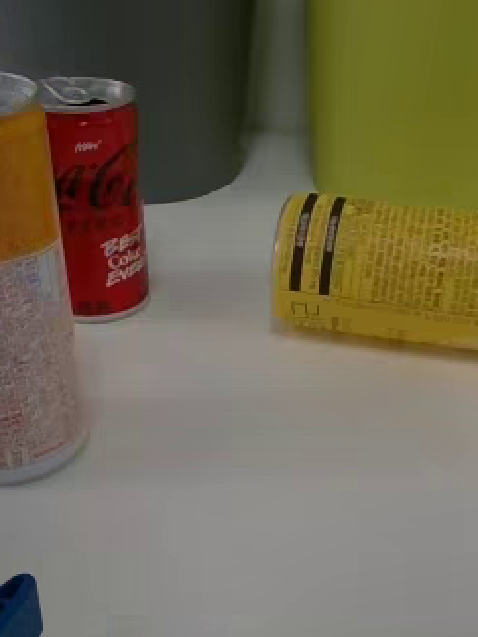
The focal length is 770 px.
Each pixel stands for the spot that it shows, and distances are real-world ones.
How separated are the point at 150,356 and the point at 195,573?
131mm

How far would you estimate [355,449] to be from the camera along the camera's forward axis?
302 millimetres

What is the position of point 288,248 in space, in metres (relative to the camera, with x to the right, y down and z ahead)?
(0.022, -0.031, 0.346)

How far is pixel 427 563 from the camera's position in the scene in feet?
0.820

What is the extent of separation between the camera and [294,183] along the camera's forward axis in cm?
55.4

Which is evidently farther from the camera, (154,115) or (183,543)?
(154,115)

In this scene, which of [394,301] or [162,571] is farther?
[394,301]

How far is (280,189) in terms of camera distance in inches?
21.48

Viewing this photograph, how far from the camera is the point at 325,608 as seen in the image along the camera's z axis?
0.235m

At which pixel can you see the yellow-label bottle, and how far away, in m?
(473, 280), 0.326 m

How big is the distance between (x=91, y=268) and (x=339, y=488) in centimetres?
16.1

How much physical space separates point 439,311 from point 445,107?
0.168 meters

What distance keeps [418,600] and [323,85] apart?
347 millimetres

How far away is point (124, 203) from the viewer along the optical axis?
36.3 centimetres

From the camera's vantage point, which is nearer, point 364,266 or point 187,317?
point 364,266

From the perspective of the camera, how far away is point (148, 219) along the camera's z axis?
1.633 feet

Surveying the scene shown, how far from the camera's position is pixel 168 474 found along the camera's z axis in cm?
29.0

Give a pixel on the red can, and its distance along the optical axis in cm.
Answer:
(103, 197), 35.7 cm

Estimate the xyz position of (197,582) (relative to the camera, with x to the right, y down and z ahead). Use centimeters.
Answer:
(-1.3, 8.5, 24.6)
